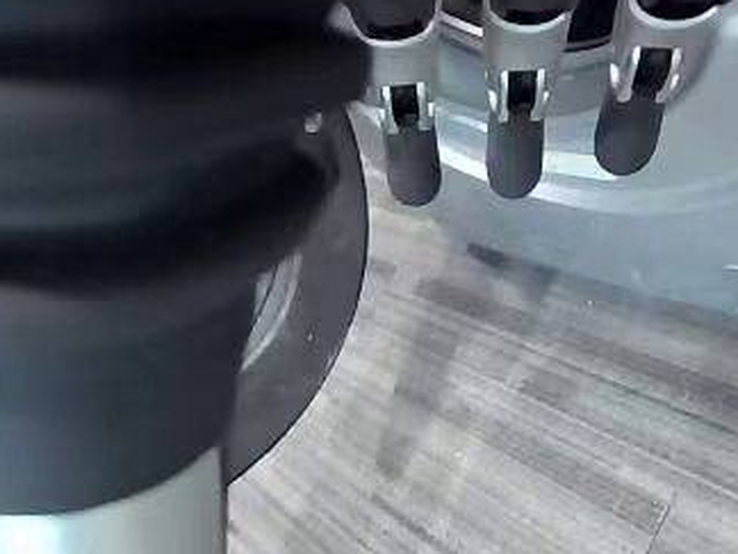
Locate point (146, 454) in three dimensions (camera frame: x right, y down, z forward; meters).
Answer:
(-0.022, 0.018, 0.072)

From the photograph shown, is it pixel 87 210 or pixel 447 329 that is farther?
pixel 447 329

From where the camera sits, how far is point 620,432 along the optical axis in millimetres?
640

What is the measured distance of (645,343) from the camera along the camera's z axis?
0.668m

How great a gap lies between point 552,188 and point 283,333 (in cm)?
25.4

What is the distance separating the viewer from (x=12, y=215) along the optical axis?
58 millimetres

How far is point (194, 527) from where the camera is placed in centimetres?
8.0

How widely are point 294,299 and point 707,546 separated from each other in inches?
15.02

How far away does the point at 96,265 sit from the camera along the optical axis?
61mm

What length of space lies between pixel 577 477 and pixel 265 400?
294 millimetres

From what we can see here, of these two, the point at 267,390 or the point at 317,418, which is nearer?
the point at 267,390

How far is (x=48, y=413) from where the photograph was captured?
6.5 centimetres

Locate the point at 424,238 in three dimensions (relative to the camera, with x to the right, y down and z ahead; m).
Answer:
(0.074, -0.050, 0.937)

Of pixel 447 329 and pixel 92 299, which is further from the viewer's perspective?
pixel 447 329

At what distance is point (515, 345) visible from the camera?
0.761m

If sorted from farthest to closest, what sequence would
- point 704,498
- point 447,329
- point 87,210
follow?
1. point 447,329
2. point 704,498
3. point 87,210

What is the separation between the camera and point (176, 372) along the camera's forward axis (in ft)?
0.227

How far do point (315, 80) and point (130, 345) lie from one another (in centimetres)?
2.9

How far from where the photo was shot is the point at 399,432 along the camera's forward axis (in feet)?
2.630

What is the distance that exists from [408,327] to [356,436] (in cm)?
14.6

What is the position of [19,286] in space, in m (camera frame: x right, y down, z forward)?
(-0.028, 0.001, 0.059)

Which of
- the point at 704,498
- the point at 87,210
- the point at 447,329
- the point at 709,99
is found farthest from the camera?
the point at 447,329

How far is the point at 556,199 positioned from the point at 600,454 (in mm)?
236
